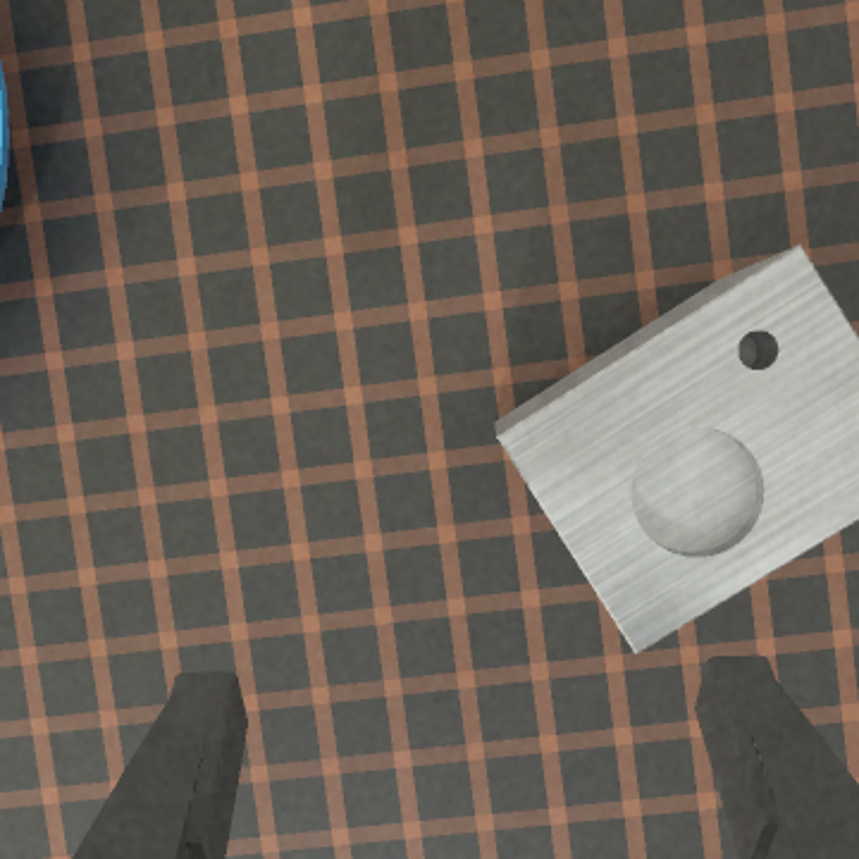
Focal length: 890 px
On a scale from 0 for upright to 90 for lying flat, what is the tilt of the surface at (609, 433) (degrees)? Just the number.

90

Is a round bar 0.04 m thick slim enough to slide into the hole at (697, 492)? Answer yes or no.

no

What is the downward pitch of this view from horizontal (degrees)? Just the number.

85

